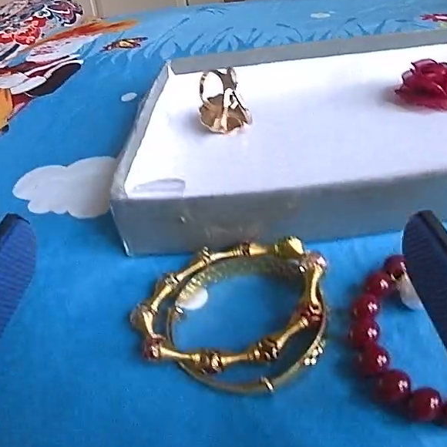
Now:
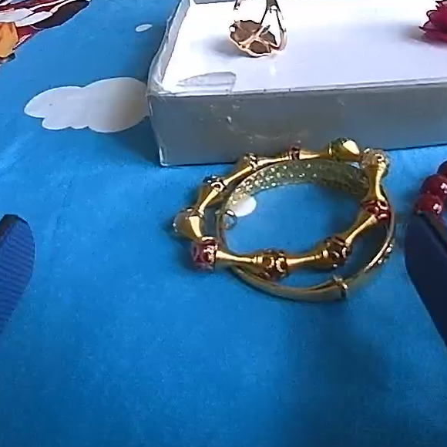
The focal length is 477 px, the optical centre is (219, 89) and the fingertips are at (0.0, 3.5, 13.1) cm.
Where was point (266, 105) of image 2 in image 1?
[215, 206]
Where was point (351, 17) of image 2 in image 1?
[327, 80]
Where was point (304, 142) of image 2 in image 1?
[256, 235]
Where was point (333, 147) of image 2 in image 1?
[279, 245]
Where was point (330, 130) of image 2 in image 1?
[282, 221]
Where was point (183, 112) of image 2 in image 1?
[141, 212]
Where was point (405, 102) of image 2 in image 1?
[357, 192]
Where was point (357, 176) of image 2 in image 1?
[299, 273]
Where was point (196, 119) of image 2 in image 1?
[155, 217]
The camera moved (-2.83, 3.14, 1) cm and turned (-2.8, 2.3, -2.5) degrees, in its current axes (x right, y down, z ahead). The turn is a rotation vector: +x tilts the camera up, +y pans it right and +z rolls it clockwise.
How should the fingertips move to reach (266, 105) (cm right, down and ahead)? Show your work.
Same point in image 1: (215, 206)
Lens distortion: small
With the camera's turn undone = (215, 206) rotated by (2.8, -2.3, 2.5) degrees = (191, 181)
Shift in y = 181 - 105 = 76 px
Pixels from centre = 181 - 89 = 92 px
Depth = (focal length × move down - pixels from centre × move ahead) / shift = (477 × 3.14 - 92 × 1) / 76 = (1497.78 - 92) / 76 = 1405.78 / 76 = 18.5 cm
Right of the camera = (x - centre x) × depth / focal length = (266 - 219) × 18.5 / 477 = 1.8 cm
Down from the camera = (y - centre y) × depth / focal length = (105 - 89) × 18.5 / 477 = 0.6 cm
Offset = (right, down, depth) - fingertips = (1.8, 0.6, 18.5) - (0.0, 3.5, 13.1) = (1.8, -2.9, 5.4) cm
If I closed now, would that point be between the fingertips? no
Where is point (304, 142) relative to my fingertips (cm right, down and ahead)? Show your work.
Same point in image 1: (256, 235)
Lens distortion: small
With the camera's turn undone = (256, 235) rotated by (2.8, -2.3, 2.5) degrees = (231, 211)
Shift in x = 231 - 304 = -73 px
Pixels from centre = 231 - 219 = 12 px
Depth = (focal length × move right - pixels from centre × move ahead) / shift = (477 × (-2.83) - 12 × 1) / (-73) = (-1349.91 - 12) / (-73) = -1361.91 / (-73) = 18.7 cm
Right of the camera = (x - centre x) × depth / focal length = (304 - 219) × 18.7 / 477 = 3.3 cm
Down from the camera = (y - centre y) × depth / focal length = (142 - 89) × 18.7 / 477 = 2.1 cm
Offset = (right, down, depth) - fingertips = (3.3, 2.1, 18.7) - (0.0, 3.5, 13.1) = (3.3, -1.4, 5.6) cm
If I closed now, would that point be between the fingertips? no
